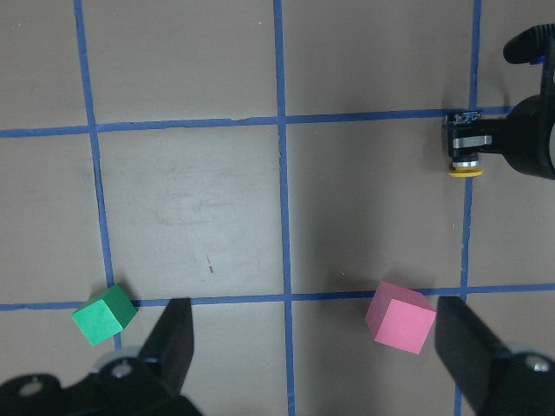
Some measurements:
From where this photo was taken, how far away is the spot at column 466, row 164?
about 48.8 cm
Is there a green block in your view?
Yes, there is a green block on the left side of the view.
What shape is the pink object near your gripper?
The pink object is a cube.
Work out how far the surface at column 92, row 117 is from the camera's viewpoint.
about 50.4 cm
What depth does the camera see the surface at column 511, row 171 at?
about 51.9 cm
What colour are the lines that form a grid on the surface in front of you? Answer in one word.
Blue
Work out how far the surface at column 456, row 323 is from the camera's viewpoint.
about 12.7 cm
